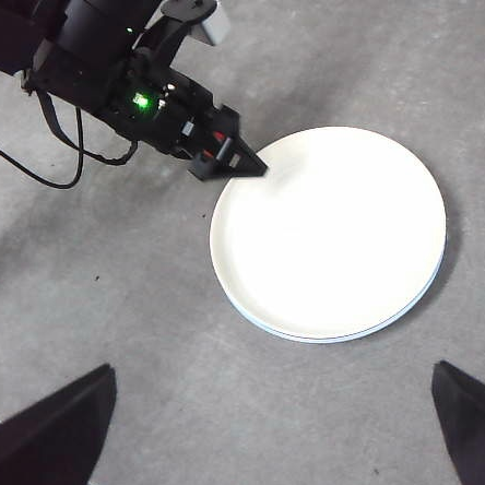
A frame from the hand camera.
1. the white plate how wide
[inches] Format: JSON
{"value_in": 8.1}
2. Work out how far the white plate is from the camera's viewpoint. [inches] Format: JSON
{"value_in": 17.5}
